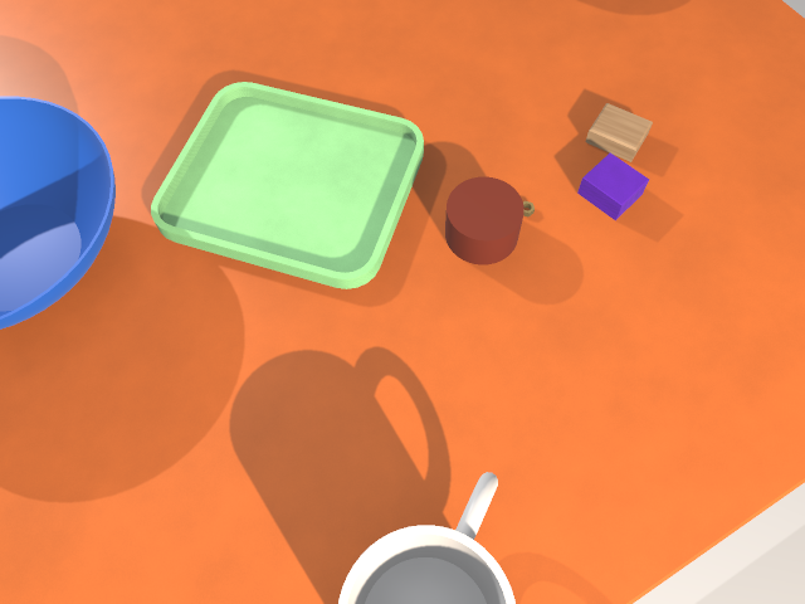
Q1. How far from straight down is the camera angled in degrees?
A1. 27 degrees

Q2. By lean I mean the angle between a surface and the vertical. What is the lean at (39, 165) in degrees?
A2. 42 degrees

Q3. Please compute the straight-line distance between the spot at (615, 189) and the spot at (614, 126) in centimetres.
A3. 6 centimetres

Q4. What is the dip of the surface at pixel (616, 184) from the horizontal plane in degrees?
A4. 0 degrees

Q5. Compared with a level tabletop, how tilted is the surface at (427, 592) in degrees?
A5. 0 degrees

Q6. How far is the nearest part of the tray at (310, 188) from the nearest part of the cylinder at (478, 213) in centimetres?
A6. 3 centimetres

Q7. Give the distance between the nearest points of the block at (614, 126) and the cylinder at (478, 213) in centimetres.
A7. 9 centimetres

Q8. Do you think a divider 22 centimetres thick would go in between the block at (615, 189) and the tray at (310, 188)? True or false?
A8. False

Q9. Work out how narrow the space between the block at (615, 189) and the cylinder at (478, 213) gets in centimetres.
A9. 5 centimetres

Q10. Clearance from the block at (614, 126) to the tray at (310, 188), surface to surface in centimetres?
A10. 12 centimetres

